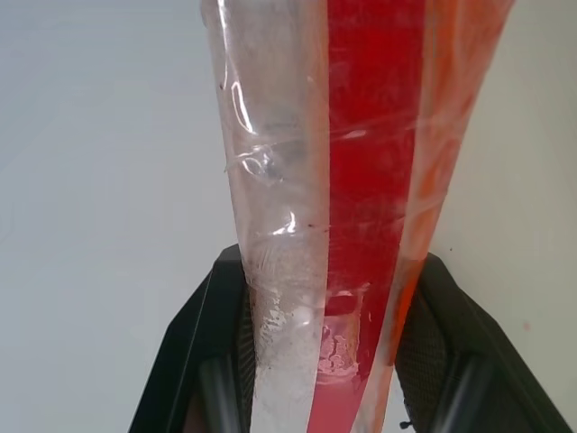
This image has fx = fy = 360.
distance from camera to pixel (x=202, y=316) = 6.5 centimeters
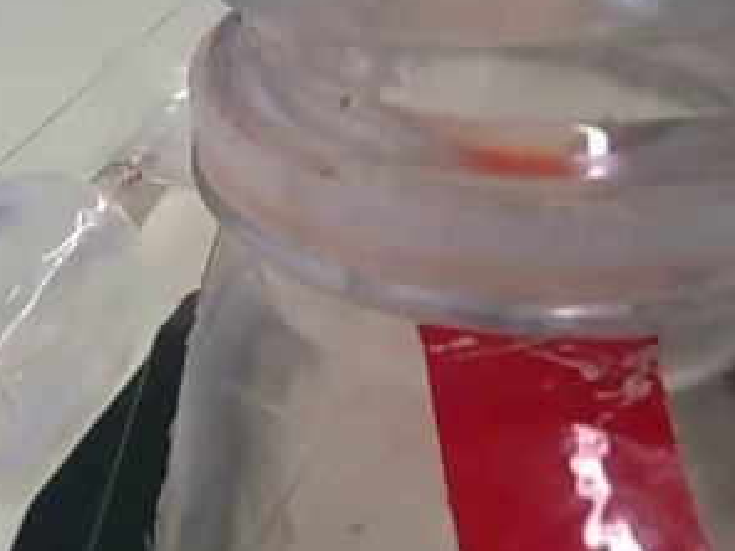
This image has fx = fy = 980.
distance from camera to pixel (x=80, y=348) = 32.1 centimeters
